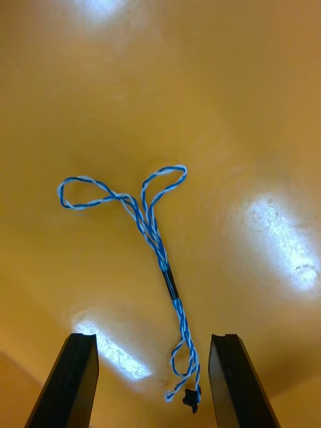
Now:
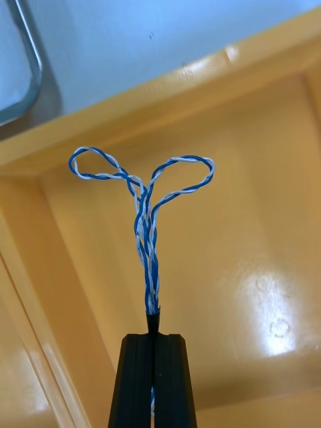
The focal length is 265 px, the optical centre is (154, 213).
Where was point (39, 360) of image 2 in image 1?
out of view
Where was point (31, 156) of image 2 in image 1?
out of view
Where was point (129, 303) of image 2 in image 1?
[53, 326]
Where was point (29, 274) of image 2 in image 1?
out of view
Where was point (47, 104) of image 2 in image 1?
out of view
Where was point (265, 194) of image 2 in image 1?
[206, 53]
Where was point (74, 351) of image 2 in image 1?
out of view
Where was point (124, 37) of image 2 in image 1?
out of view
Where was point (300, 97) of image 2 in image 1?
out of view
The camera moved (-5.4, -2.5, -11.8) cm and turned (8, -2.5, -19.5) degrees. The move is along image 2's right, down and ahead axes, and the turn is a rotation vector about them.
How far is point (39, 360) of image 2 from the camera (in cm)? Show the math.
In image 1: out of view, so can't triangulate
Depth ≈ 22.5 cm
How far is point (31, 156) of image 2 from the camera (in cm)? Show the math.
In image 1: out of view, so can't triangulate
Depth ≈ 20.6 cm
